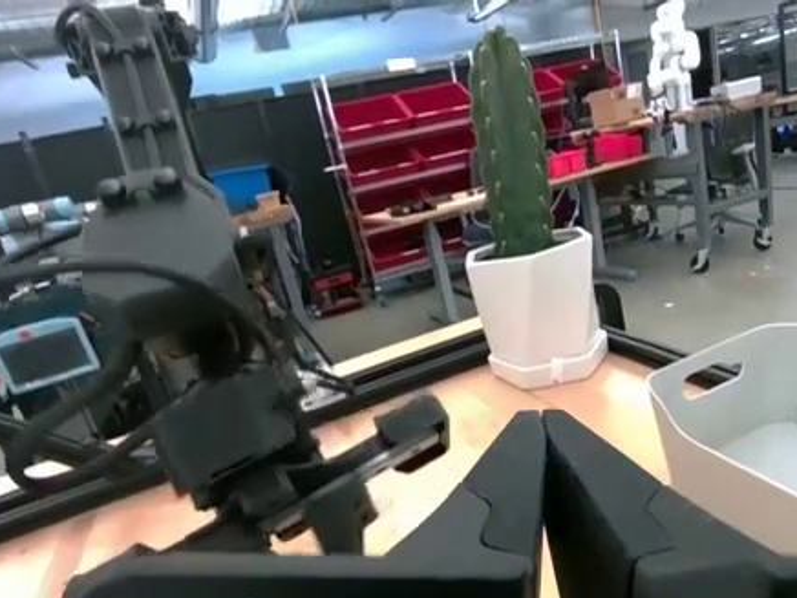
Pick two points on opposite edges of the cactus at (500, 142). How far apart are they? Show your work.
Real size ≈ 6.3 cm
Endpoints: (477, 146), (542, 137)
Apparent size = √((542 - 477)² + (146 - 137)²) = 66 px
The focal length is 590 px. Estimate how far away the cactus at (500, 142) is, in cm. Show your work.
Distance from the camera = focal length × real size / apparent size = 590 × 6.3 / 66 = 56.3 cm
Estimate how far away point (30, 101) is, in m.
3.790
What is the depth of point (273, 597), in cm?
3.6
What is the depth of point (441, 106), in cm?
391.4
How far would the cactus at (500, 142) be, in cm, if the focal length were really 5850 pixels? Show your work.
Distance from the camera = focal length × real size / apparent size = 5850 × 6.3 / 66 = 558.4 cm
